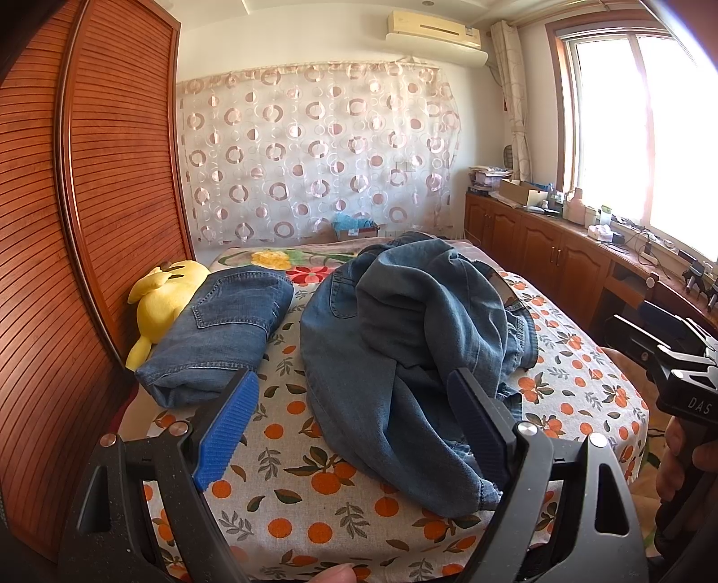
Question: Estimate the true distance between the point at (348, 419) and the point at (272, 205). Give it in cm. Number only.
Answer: 195.6

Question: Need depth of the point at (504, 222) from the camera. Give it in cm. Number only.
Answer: 164.3

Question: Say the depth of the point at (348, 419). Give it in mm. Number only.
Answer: 218

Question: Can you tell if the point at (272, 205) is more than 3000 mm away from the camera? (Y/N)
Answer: N.

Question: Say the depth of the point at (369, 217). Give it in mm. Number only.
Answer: 2055

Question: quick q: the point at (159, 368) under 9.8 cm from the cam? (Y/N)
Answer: N.

